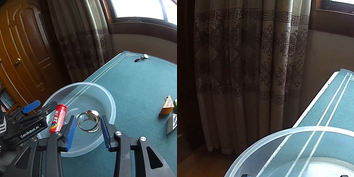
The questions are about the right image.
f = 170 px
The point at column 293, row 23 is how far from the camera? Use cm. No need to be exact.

75cm

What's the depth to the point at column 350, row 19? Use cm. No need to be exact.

69cm

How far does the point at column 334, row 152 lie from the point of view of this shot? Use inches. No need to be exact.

9in

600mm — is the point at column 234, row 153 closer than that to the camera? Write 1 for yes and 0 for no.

0

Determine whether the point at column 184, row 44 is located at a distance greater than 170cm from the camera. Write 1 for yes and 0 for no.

0

